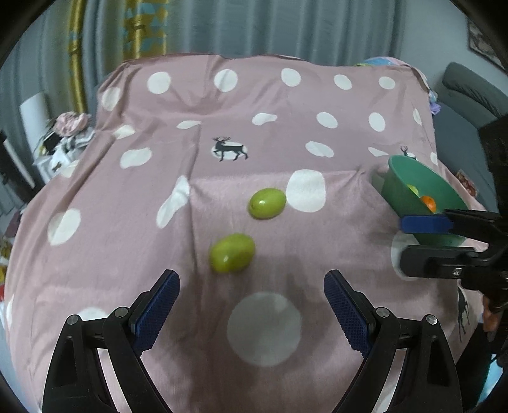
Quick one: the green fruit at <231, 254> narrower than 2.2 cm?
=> No
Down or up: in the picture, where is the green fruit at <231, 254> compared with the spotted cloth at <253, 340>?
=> Up
